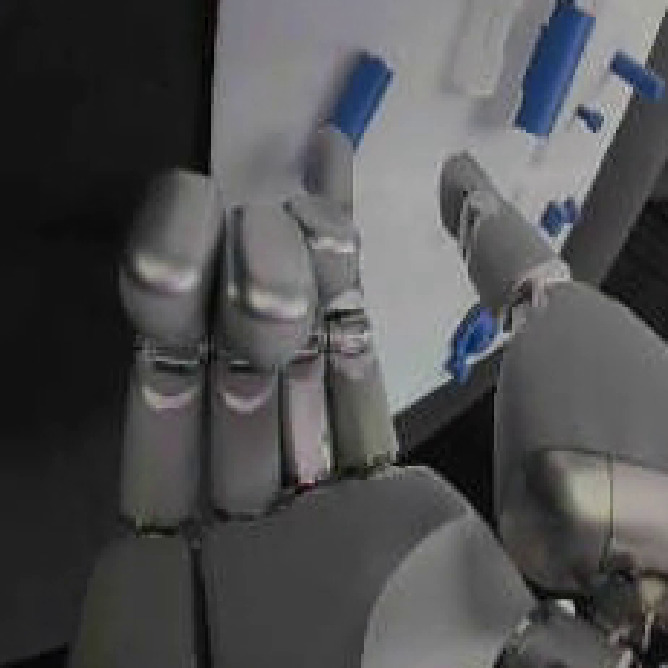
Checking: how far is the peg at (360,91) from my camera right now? 128 mm
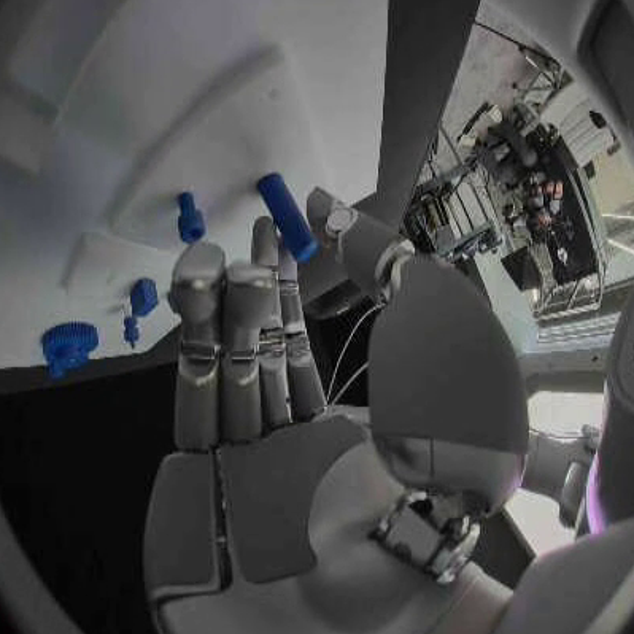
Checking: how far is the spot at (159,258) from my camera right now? 131 mm
